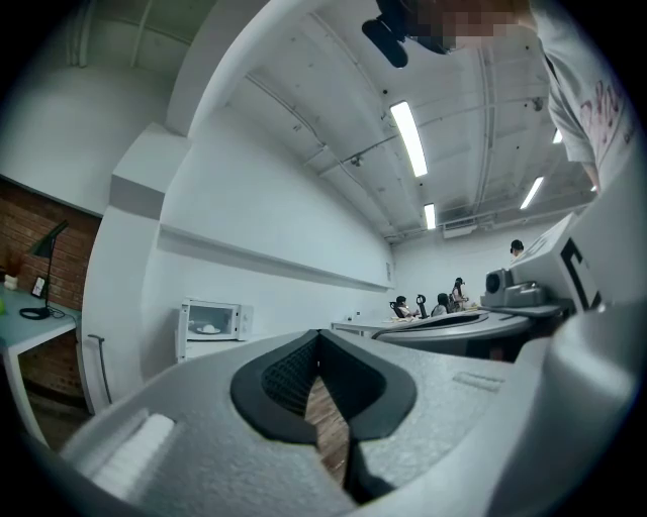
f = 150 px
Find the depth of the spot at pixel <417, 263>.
450.2cm.
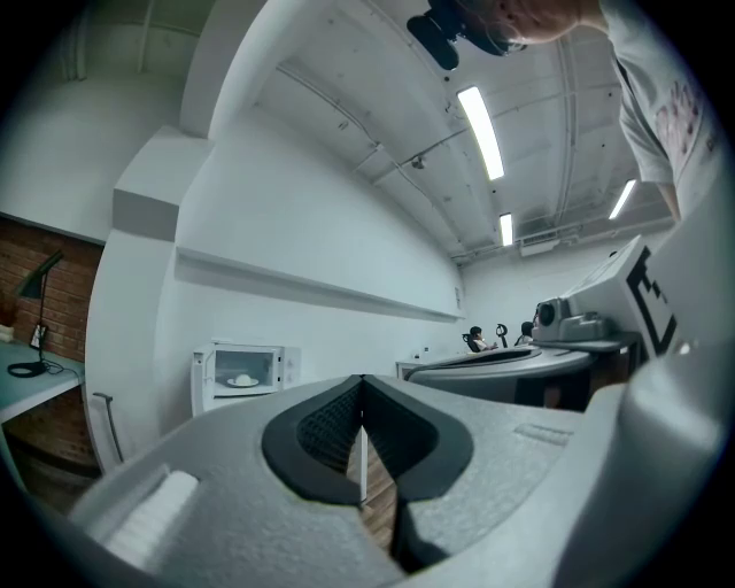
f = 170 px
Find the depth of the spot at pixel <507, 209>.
281.4cm.
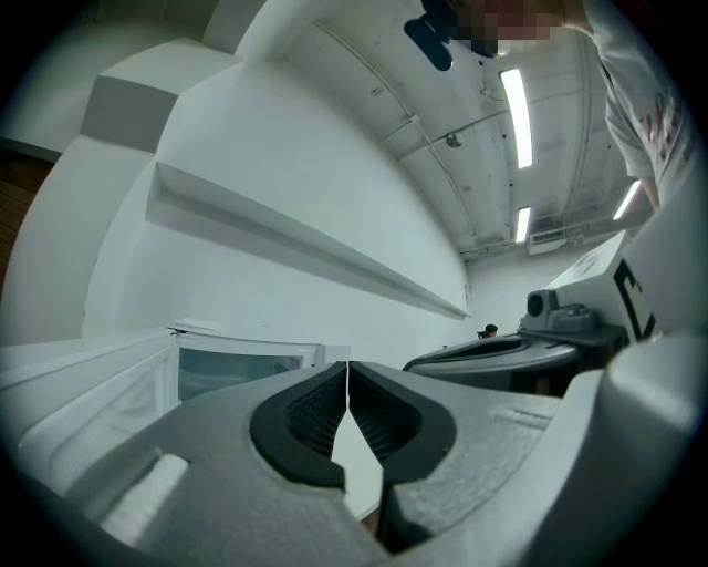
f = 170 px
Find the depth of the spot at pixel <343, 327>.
95.5cm.
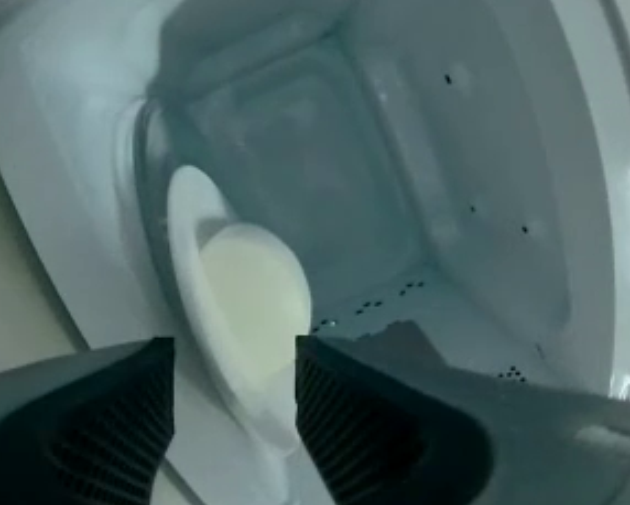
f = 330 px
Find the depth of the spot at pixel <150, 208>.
13.4cm.
